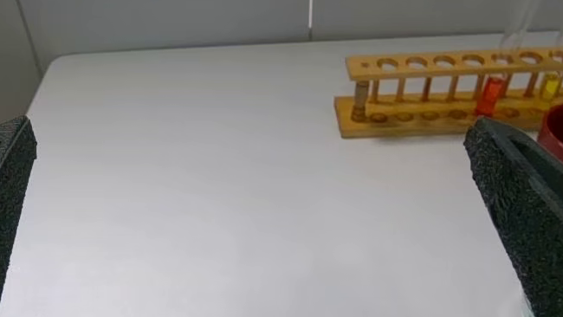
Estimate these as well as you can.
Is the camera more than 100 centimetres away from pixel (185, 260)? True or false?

False.

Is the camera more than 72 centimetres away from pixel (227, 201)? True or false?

False.

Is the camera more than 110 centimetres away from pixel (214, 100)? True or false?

False.

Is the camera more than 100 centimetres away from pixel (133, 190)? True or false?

False.

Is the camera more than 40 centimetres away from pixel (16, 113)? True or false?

True.

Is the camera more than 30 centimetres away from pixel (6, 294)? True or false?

True.

